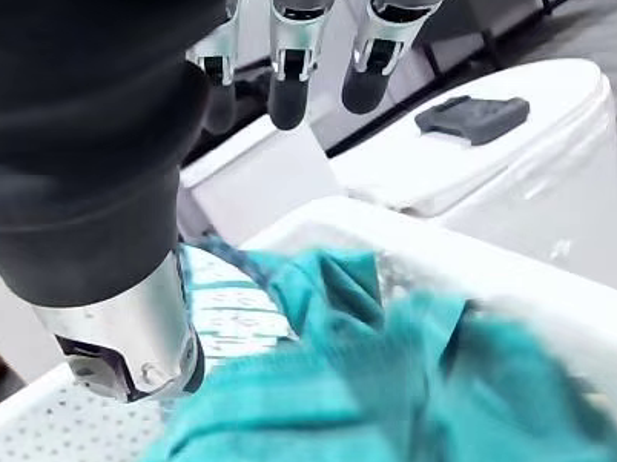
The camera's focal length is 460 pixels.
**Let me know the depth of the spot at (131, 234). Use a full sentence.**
The spot at (131, 234) is at a depth of 115 mm.

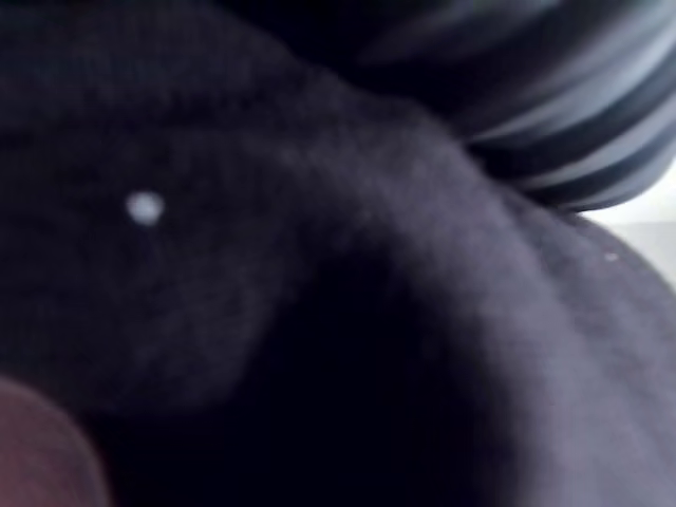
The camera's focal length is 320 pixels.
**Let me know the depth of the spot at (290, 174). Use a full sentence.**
The spot at (290, 174) is at a depth of 75 mm.

